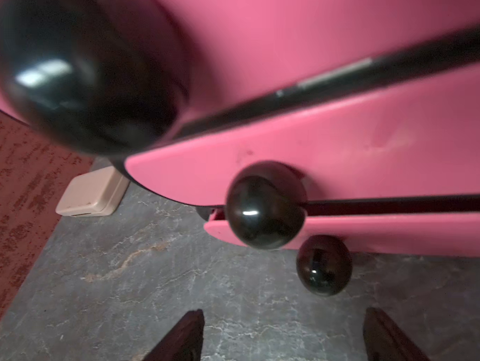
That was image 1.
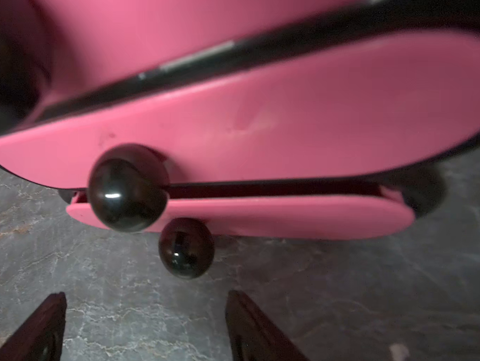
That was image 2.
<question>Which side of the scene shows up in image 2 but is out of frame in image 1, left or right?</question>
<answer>Right</answer>
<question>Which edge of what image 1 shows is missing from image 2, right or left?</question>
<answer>Left</answer>
